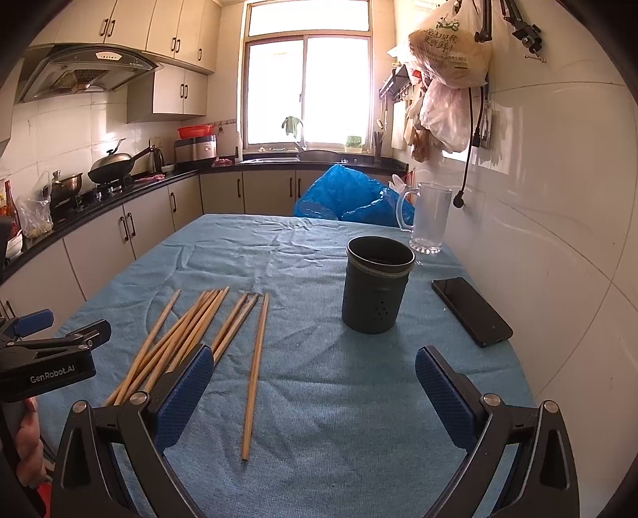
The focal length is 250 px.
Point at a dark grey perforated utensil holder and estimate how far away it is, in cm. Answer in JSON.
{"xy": [377, 288], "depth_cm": 25.9}
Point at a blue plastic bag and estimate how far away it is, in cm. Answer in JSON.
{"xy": [350, 197], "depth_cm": 87.5}
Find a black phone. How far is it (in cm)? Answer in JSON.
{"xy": [470, 310], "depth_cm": 31.9}
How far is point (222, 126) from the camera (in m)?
1.791
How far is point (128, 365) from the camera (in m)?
0.215
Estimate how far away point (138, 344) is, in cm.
24.5
